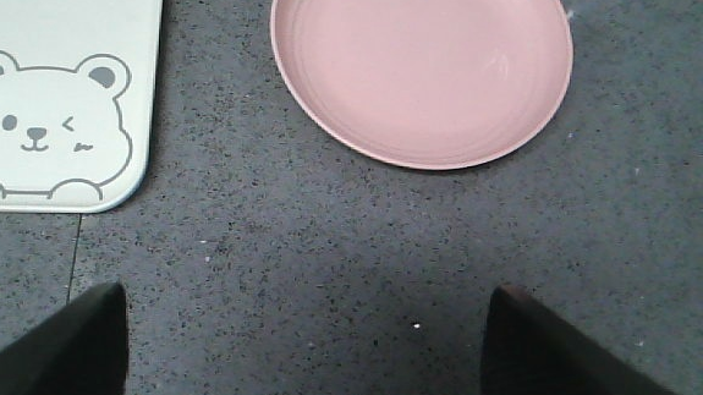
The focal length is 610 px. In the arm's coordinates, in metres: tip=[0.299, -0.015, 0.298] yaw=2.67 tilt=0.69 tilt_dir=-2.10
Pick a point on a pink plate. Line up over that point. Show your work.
Pink plate: at (422, 39)
Going straight down, the gripper lands at: (282, 363)
Error right in the image: about 0.092 m
Error up in the image: about 0.218 m
Image right, in the arm's axes = (cos(yaw), sin(yaw)) = (cos(2.67), sin(2.67)) = (-0.891, 0.454)
Image up, in the arm's axes = (-sin(yaw), cos(yaw)) = (-0.454, -0.891)
Move = error right * image right + error up * image up = 0.092 * (-0.891, 0.454) + 0.218 * (-0.454, -0.891) = (-0.181, -0.152) m
Goal = tip + move = (0.299, -0.015) + (-0.181, -0.152) = (0.118, -0.167) m
Distance to move = sqrt((-0.181)^2 + (-0.152)^2) = 0.236 m
Lined up already (within 0.02 m)? 0.236 >= 0.02, so no
